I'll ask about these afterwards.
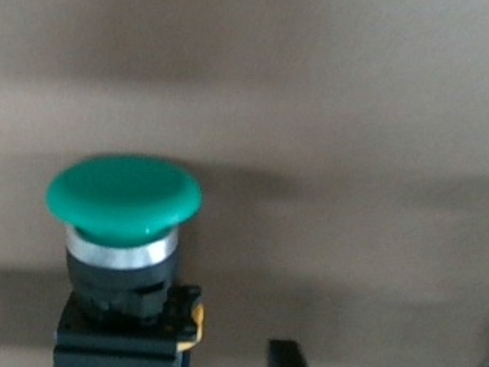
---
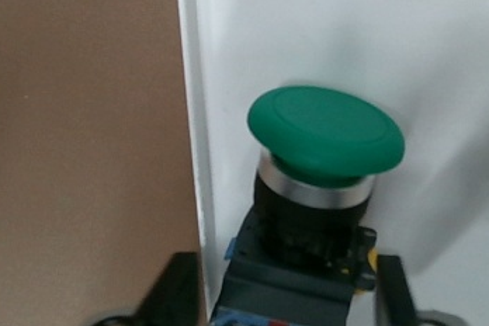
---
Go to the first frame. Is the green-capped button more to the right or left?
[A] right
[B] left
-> B
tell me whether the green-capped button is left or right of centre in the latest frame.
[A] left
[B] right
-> B
